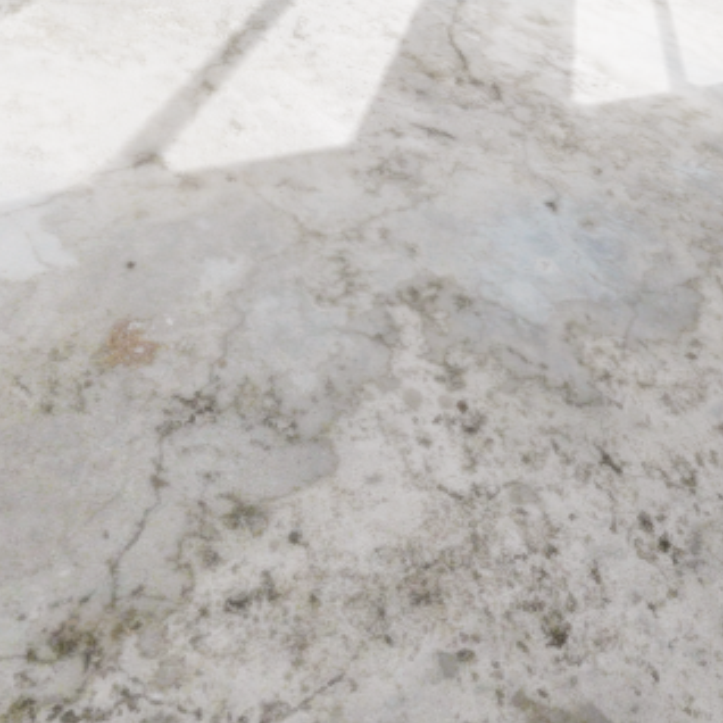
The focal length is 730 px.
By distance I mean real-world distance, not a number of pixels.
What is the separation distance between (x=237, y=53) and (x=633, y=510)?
247cm

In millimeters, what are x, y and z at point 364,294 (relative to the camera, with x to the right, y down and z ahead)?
(17, -220, 2304)

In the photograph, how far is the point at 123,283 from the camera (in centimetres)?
213

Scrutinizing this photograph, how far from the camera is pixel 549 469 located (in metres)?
2.00

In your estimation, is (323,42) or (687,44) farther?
(687,44)

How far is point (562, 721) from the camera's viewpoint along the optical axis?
157 cm

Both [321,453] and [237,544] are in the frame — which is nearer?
[237,544]

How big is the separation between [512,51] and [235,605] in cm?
330

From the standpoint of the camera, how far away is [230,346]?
6.74 ft

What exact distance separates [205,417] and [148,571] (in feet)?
1.37

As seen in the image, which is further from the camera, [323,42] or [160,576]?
[323,42]

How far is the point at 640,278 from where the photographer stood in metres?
2.67

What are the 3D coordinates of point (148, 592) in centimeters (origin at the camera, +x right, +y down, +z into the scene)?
(-44, 47, 158)

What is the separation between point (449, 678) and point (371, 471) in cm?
52

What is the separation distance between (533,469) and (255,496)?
2.46 feet

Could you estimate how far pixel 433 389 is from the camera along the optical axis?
210 centimetres

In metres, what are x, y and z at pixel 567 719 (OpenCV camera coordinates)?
(0.44, 0.75, 1.58)

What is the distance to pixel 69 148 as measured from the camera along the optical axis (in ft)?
8.11

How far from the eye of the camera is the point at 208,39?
316cm

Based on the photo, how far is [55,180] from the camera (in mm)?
2353

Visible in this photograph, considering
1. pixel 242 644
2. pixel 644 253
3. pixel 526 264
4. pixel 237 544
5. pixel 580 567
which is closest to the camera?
pixel 242 644

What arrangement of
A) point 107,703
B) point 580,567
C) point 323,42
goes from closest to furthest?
point 107,703 → point 580,567 → point 323,42

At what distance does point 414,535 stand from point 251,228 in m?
1.16
